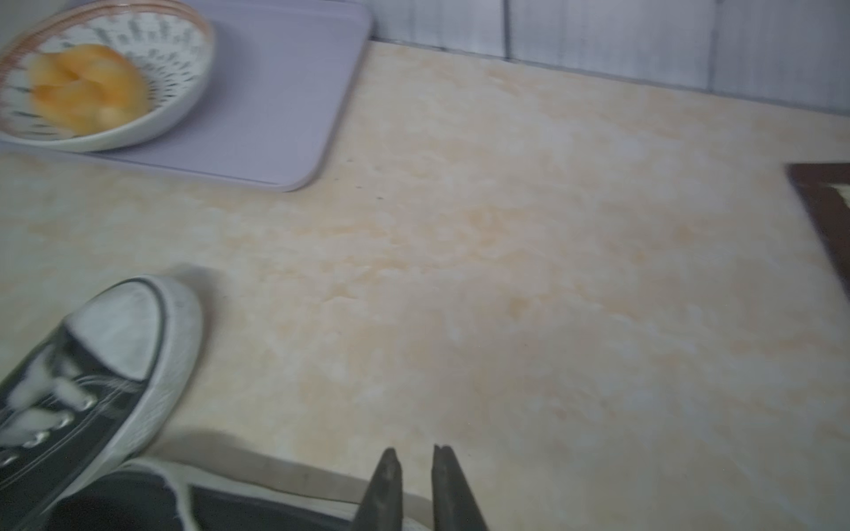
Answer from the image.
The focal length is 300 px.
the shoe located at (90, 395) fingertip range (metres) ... 0.22
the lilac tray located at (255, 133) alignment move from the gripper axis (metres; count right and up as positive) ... (-0.16, 0.08)
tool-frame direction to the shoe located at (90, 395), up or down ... down
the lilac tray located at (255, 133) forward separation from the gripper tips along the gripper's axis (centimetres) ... 25
